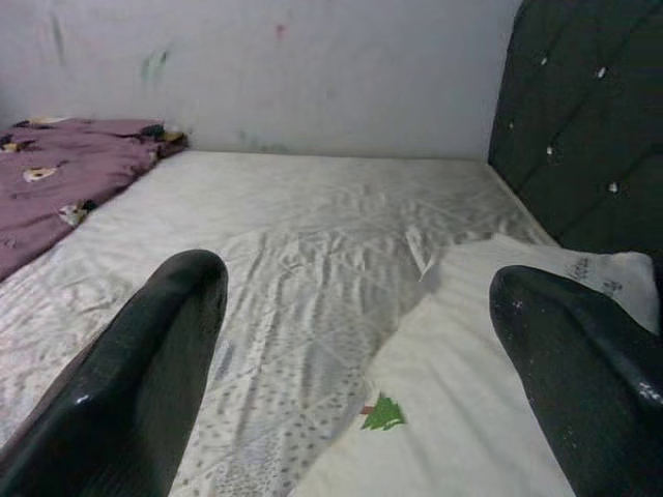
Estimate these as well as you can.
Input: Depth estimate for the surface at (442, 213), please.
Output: 109.6 centimeters from the camera.
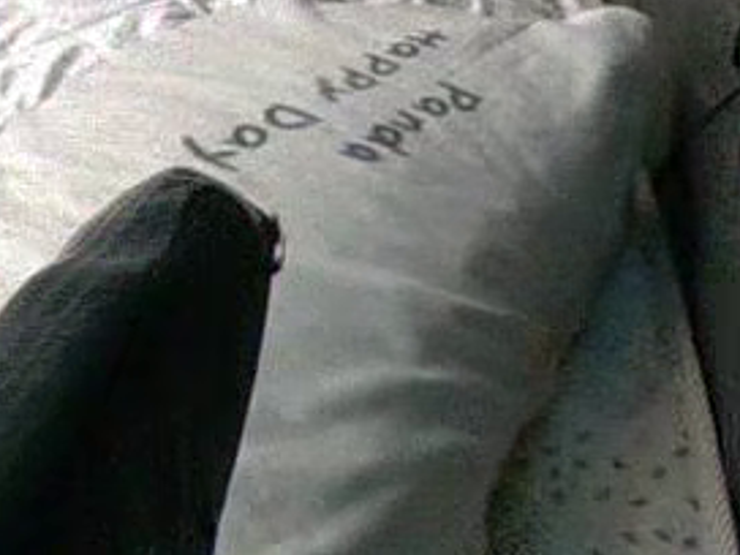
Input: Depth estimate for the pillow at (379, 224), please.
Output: 47.2 centimeters from the camera.
